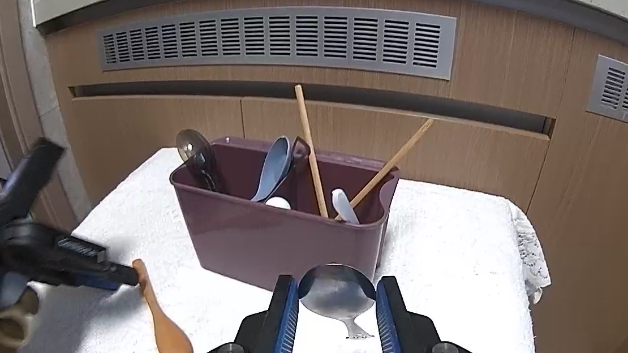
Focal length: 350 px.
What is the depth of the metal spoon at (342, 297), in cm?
14.0
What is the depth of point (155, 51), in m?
0.468
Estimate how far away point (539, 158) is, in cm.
41.5
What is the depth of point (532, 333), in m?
0.270
